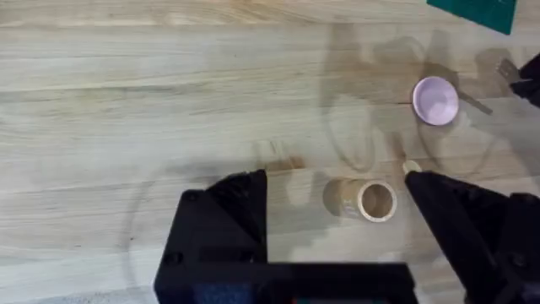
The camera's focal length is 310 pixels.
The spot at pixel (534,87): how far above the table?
125 millimeters.

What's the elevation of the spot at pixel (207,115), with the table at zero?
0 millimeters.

